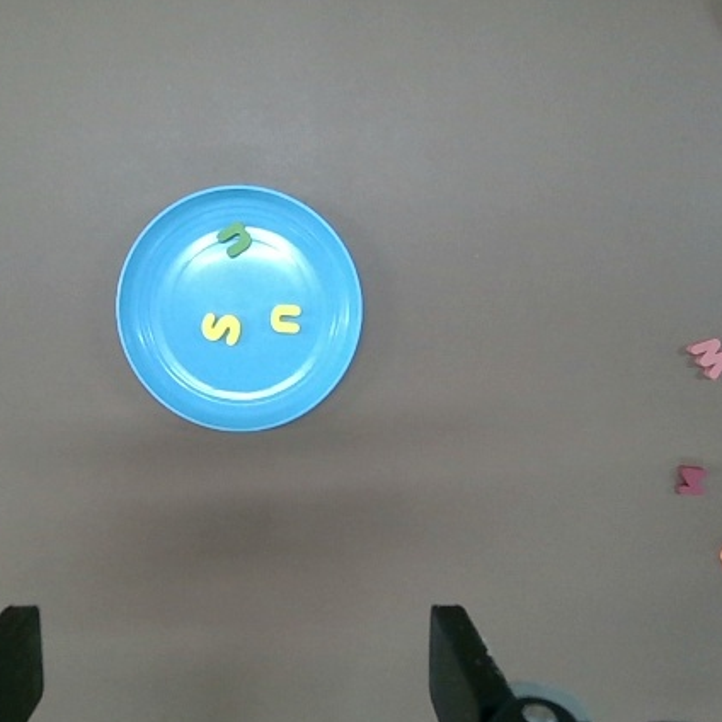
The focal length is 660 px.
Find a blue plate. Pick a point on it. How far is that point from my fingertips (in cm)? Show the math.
Where the fingertips would meet: at (238, 619), depth ≈ 16.4 cm
Blue plate: at (237, 302), depth ≈ 54.7 cm
Ahead = object depth − fingertip depth = 54.7 − 16.4 = 38.3 cm
Right of the fingertips ≈ -2.4 cm
Down from the fingertips ≈ -11.9 cm
Straight-line distance = √(ahead² + right² + down²) = √(38.3² + (-2.4)² + (-11.9)²) = 40.2 cm
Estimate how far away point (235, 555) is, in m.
0.583
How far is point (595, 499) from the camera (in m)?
0.579
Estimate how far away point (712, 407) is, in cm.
56.9
